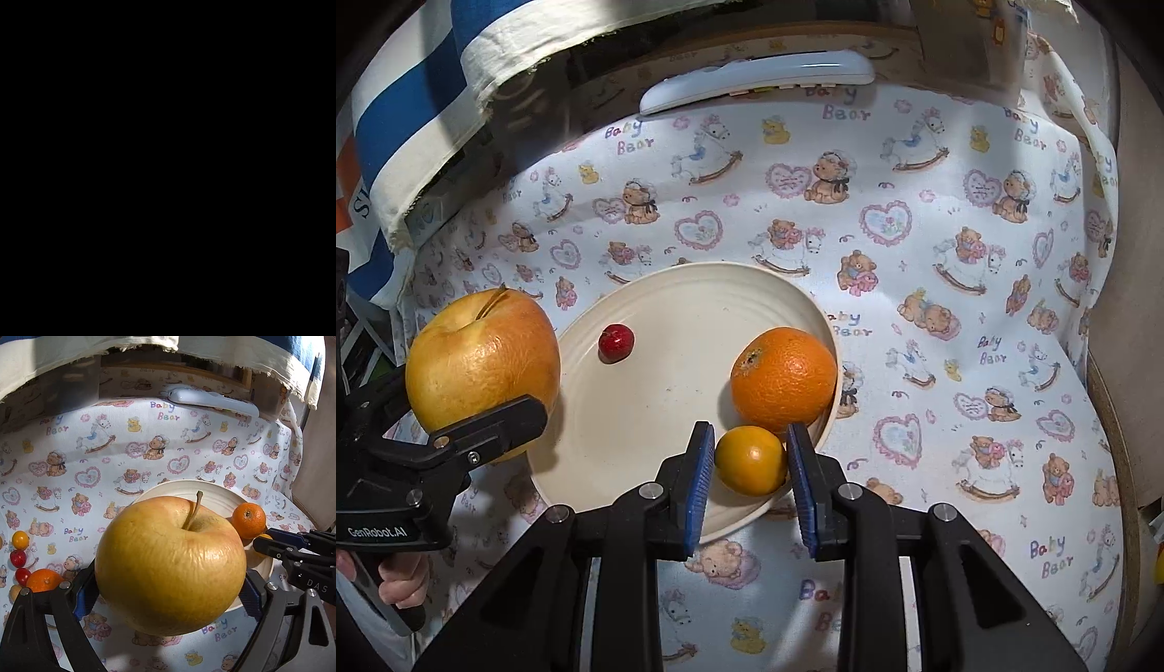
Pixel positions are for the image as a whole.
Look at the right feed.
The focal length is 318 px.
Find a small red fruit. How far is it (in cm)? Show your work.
Position in the image: (616, 343)
Endpoints: (616, 323), (616, 363)
Span in the image = 363 - 323 = 40 px
True span: about 2.8 cm
Depth = focal length * true span / span in the image = 318 * 2.8 / 40 = 22.3 cm
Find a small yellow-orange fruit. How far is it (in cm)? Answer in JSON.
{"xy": [750, 460], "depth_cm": 11.2}
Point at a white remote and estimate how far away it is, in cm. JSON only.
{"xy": [755, 77], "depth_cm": 12.4}
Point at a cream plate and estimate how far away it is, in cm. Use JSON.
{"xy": [658, 393], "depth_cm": 18.8}
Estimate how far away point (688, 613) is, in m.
0.107
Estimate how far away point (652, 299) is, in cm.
23.4
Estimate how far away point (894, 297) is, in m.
0.215
